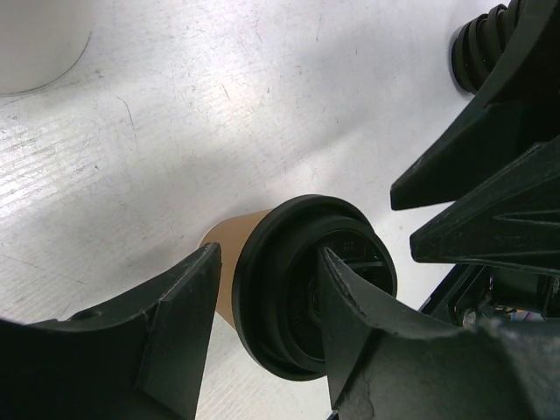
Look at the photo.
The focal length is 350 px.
1. In a frame centered on the white cup located at [44, 32] with image x pointing right, is the x coordinate of the black lid located at [275, 297] positive or negative?
positive
2. Would a hand coming straight in from the right edge of the frame pass the white cup located at [44, 32]'s horizontal position before reaching the black lid located at [275, 297]'s?
no
